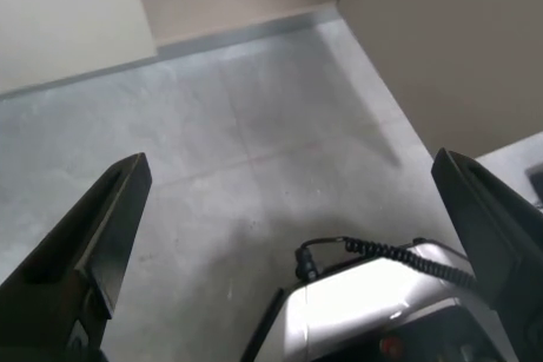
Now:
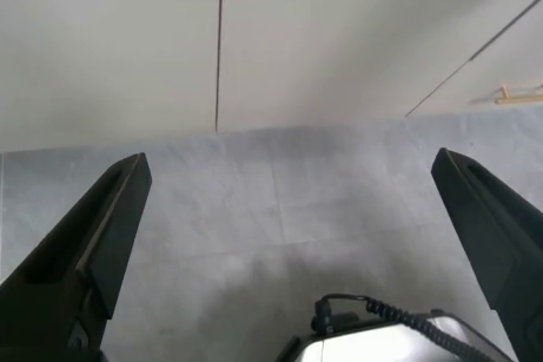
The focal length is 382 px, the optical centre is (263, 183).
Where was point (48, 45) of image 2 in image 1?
out of view
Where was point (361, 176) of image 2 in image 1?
[318, 84]
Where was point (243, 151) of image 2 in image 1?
[194, 76]
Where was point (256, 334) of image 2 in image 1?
[234, 249]
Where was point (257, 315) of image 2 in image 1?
[233, 232]
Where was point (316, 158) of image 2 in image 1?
[270, 73]
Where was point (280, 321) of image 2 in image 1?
[257, 234]
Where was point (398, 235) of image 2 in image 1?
[363, 136]
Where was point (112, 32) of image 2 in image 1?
out of view
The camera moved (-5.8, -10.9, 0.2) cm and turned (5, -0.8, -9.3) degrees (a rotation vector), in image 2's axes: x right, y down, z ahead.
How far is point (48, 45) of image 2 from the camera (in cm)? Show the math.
Match in image 1: out of view, so can't triangulate
Depth by eye: about 40.9 cm
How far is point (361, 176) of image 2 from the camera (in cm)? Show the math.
Match in image 1: (318, 84)
Lens distortion: small
Corrected for the turn = (318, 84) rotated by (-5, 0.8, 9.3) degrees = (335, 129)
Parallax in y = 129 - 176 = -47 px
Pixels from centre = 129 - 183 = -54 px
Depth = (focal length * move down - pixels from centre * move ahead) / parallax = (382 * (-10.9) - (-54) * 0.2) / (-47) = (-4163.8 - (-10.8)) / (-47) = -4153 / (-47) = 88.4 cm
